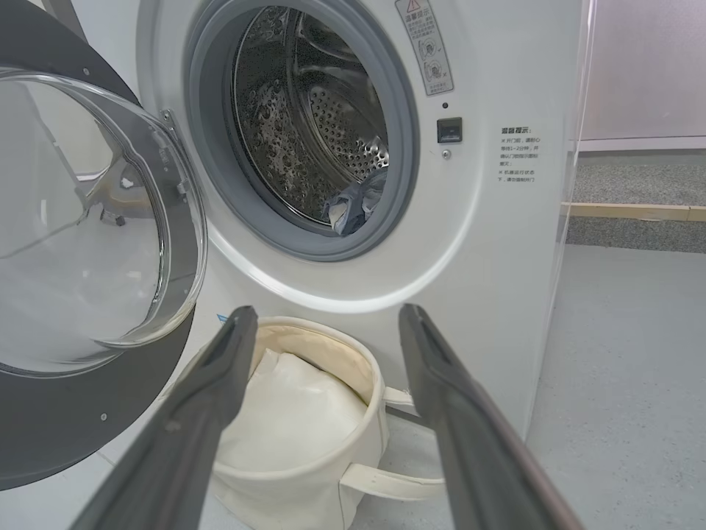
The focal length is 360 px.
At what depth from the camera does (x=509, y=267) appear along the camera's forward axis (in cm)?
38.0

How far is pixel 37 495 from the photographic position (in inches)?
23.45

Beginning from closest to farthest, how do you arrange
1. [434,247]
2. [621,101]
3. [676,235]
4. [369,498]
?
[434,247]
[369,498]
[676,235]
[621,101]

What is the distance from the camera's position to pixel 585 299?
82.5cm

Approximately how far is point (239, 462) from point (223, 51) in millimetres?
562

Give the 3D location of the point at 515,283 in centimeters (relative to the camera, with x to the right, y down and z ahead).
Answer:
(16.8, 2.0, 38.7)

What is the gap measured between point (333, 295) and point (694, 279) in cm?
82.2

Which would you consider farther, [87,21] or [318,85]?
[318,85]

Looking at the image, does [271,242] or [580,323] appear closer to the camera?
[271,242]

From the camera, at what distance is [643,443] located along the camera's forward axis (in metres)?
0.548

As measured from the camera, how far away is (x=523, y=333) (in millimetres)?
416

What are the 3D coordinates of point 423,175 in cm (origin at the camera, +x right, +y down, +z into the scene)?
(7.3, -9.5, 39.0)

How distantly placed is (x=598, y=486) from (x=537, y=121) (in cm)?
51.1

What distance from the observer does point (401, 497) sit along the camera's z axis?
366 millimetres

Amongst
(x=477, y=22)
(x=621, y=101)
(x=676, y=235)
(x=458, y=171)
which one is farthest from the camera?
(x=621, y=101)

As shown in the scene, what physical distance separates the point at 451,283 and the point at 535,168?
154 mm

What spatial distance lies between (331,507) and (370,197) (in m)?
0.401

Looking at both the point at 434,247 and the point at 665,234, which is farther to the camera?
the point at 665,234

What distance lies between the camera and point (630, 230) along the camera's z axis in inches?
36.08

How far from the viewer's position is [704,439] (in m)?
0.536

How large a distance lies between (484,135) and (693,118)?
1065 millimetres

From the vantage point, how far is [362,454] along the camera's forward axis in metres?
0.408

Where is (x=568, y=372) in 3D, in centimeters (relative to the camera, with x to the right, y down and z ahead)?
(39.1, 19.5, 67.7)
